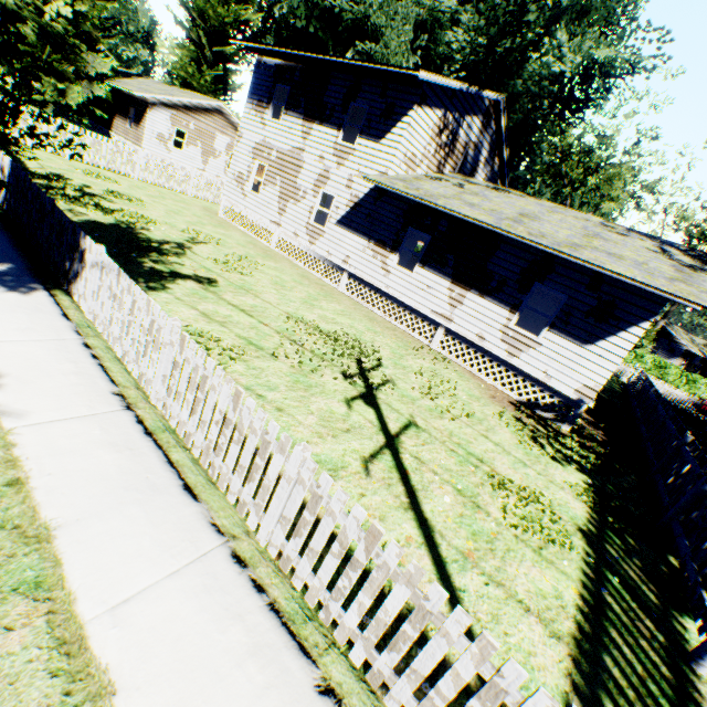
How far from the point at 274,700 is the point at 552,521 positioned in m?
5.41

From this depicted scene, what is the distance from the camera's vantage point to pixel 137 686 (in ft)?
7.67

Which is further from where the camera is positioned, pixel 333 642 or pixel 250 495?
pixel 250 495

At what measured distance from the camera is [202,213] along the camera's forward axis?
63.0 feet

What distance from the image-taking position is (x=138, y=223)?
12.5 meters

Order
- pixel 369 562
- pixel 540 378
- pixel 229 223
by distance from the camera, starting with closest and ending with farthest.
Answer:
pixel 369 562, pixel 540 378, pixel 229 223

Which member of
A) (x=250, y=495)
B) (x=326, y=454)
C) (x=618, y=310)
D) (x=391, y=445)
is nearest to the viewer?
(x=250, y=495)

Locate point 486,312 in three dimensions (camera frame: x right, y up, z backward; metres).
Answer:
(4.52, 1.41, -12.01)

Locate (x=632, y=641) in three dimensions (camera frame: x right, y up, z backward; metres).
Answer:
(3.57, -3.68, -4.52)

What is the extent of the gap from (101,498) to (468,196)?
1412 cm

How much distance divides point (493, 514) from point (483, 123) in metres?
18.0

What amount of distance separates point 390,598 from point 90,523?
8.72 ft

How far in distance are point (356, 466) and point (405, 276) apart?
9730 mm

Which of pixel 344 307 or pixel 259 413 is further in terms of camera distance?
pixel 344 307

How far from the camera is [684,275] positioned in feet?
31.7

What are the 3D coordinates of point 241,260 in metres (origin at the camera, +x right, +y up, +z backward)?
(-4.33, 3.60, -13.64)

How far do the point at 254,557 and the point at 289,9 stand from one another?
4053 cm

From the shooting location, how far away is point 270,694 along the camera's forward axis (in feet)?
8.44

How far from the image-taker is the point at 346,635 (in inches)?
119

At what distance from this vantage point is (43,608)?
8.17 feet

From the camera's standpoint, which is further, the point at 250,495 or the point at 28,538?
the point at 250,495

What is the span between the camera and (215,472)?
4.02 metres

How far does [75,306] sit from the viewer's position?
6082 mm
